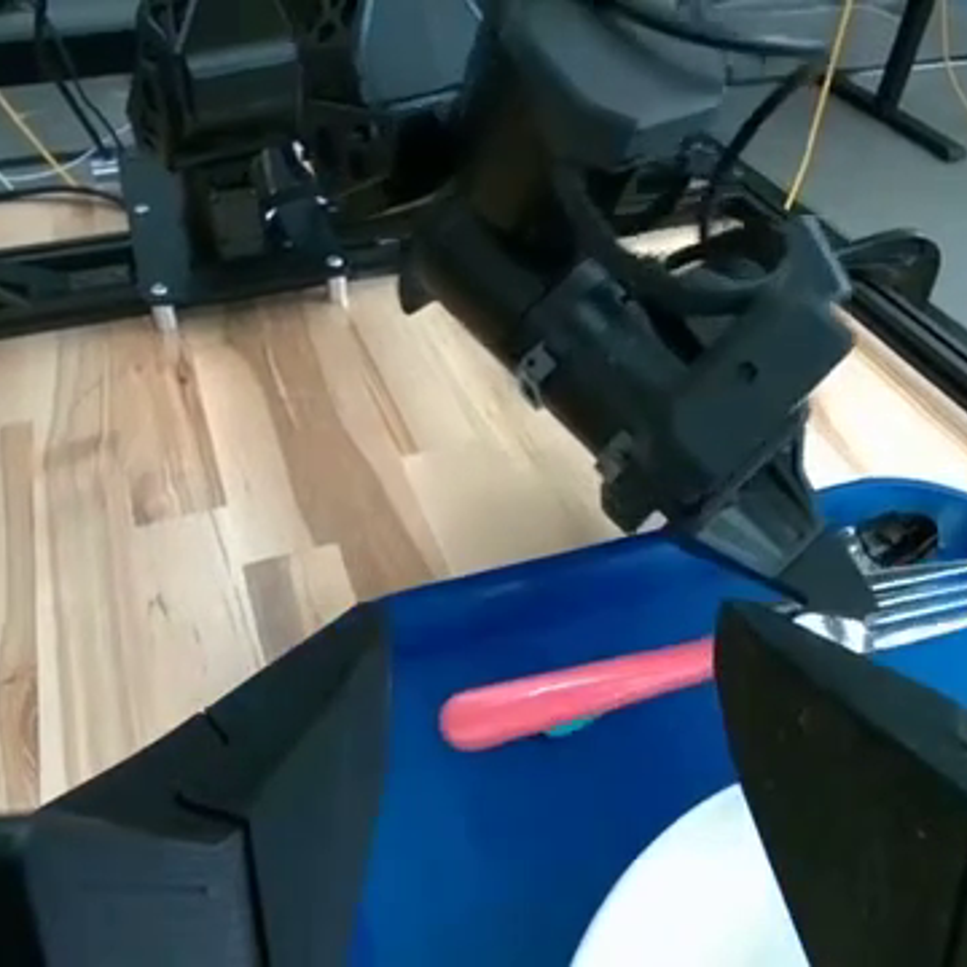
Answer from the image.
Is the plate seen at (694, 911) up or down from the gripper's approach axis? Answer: down
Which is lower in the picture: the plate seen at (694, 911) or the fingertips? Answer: the plate seen at (694, 911)
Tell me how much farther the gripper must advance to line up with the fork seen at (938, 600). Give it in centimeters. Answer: 24.8 centimeters
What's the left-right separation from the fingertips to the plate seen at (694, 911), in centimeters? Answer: 5.3 centimeters to the right
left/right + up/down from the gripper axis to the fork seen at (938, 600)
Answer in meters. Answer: 0.190 meters to the right; 0.127 meters down
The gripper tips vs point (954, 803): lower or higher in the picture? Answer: higher
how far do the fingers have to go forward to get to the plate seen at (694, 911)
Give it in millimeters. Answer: 105 millimeters
